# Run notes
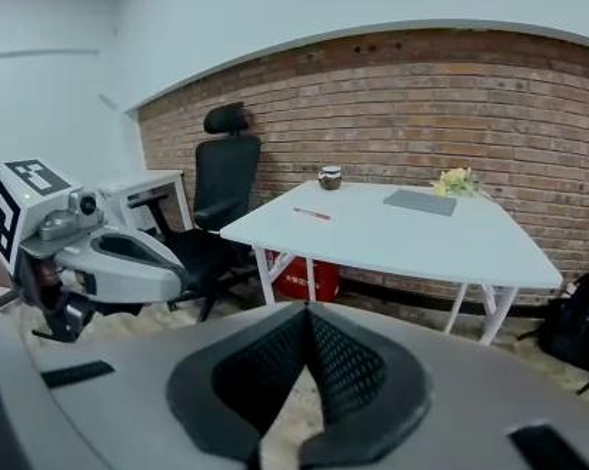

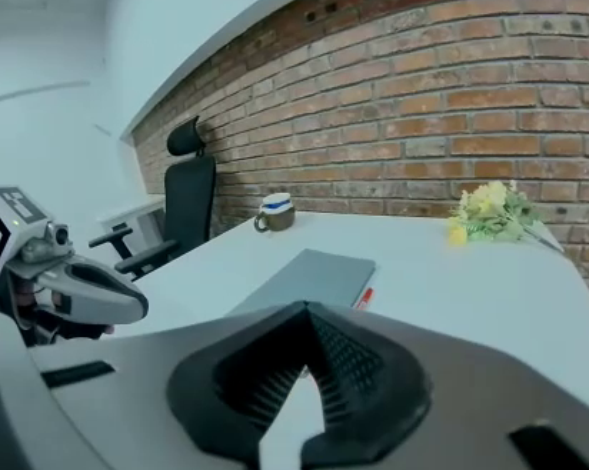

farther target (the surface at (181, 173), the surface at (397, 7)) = the surface at (181, 173)
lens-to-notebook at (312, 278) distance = 351 mm
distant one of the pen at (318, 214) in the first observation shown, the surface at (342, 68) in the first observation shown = the surface at (342, 68) in the first observation shown
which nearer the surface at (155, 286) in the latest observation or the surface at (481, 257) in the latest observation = the surface at (481, 257) in the latest observation
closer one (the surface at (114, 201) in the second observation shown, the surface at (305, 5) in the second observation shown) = the surface at (305, 5) in the second observation shown
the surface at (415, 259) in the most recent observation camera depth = 347 mm
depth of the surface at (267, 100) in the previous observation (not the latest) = 1092 mm
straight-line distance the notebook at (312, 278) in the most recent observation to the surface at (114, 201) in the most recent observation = 2543 mm
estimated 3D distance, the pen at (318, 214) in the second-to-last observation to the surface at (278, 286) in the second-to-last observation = 893 mm
